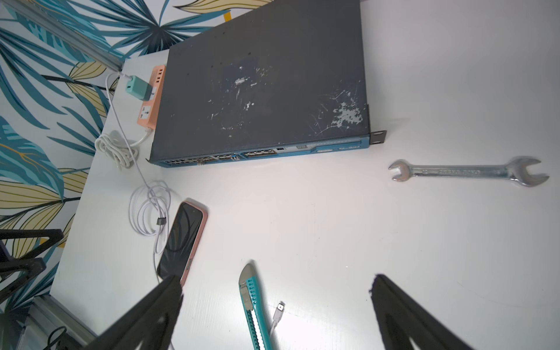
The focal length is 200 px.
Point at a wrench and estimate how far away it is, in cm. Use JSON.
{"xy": [483, 173], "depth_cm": 23.9}
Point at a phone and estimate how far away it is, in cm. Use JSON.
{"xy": [185, 232], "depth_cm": 39.2}
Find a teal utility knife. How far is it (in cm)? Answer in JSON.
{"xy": [249, 292], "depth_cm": 31.2}
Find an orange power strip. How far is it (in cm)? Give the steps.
Position in the image: (150, 106)
Opposite edges: (146, 127), (156, 66)
Apparent size = √((156 − 146)² + (127 − 66)²) = 62 px
True size ≈ 16.2 cm
Distance from the camera = focal length × true size / apparent size = 200 × 16.2 / 62 = 52.3 cm
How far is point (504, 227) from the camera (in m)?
0.223
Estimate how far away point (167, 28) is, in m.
0.527
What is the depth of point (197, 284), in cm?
36.9
